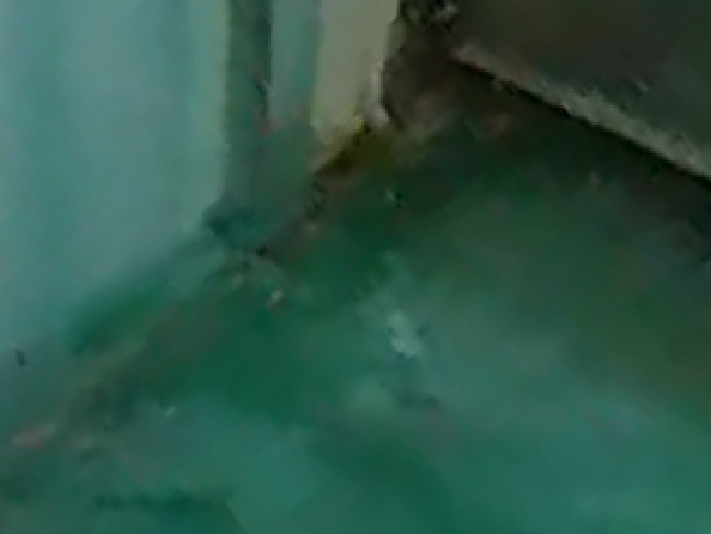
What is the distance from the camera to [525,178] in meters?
2.162

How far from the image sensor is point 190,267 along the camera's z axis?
210.7 centimetres

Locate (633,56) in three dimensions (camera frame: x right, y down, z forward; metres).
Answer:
(0.310, -0.236, 2.134)

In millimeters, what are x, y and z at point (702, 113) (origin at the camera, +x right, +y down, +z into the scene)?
(382, -169, 2112)

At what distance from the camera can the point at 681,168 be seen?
6.785 ft

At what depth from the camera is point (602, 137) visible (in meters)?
2.120

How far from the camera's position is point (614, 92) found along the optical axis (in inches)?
85.78

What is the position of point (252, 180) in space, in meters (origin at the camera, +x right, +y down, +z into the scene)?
(-0.115, -0.096, 2.100)

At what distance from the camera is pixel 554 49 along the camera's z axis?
85.58 inches

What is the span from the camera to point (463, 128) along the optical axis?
2255mm

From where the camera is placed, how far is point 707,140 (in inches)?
82.73

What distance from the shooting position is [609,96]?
2.191 m
